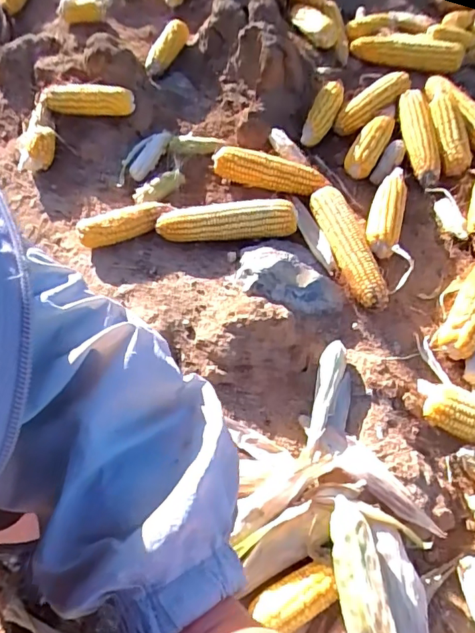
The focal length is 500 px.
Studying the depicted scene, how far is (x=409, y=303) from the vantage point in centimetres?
69.8

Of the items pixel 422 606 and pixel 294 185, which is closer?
pixel 422 606

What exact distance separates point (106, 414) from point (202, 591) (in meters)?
0.092

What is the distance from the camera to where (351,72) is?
1.075 meters

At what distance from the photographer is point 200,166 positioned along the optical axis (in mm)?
793

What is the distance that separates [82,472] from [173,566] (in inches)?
2.33

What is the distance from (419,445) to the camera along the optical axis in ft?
1.891

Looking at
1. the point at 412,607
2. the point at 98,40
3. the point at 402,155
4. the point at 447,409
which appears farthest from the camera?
the point at 402,155

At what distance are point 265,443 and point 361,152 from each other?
1.702ft

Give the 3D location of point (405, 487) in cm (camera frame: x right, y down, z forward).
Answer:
(18.0, 18.3, 53.3)

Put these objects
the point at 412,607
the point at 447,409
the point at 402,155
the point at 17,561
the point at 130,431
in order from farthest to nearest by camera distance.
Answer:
the point at 402,155 → the point at 447,409 → the point at 17,561 → the point at 412,607 → the point at 130,431

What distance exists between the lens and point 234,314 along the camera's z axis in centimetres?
61.6

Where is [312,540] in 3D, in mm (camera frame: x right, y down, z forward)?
(74, 223, 494)

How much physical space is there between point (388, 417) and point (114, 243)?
428 mm

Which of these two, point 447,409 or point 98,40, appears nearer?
point 447,409

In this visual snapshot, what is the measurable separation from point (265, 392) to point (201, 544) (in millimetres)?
383

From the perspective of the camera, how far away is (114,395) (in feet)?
0.820

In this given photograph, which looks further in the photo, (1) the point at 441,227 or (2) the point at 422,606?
(1) the point at 441,227

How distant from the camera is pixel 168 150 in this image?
0.805 m

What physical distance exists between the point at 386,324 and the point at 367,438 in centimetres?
18.2

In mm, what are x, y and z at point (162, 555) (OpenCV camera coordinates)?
(-32, 103, 214)

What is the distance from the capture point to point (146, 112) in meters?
0.800

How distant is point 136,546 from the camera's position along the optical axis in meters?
0.217
